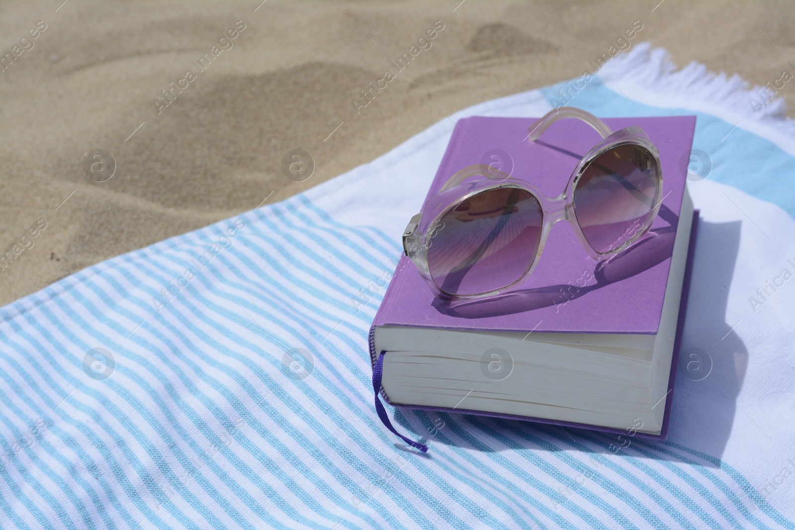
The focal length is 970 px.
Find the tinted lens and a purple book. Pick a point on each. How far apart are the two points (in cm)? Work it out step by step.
Tinted lens: at (485, 242), depth ~ 47.4 cm
Purple book: at (562, 259), depth ~ 49.0 cm
Difference across the image ~ 4.1 cm
Depth difference = 49.0 - 47.4 = 1.6 cm
Total distance = sqrt(difference across the image**2 + depth difference**2) = sqrt(4.1**2 + 1.6**2) = 4.4 cm
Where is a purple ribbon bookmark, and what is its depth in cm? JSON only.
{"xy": [383, 410], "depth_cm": 47.7}
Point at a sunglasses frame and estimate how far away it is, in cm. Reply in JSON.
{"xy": [548, 205], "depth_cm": 48.1}
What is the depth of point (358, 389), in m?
0.507
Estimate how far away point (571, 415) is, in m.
0.465
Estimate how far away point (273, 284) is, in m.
0.595
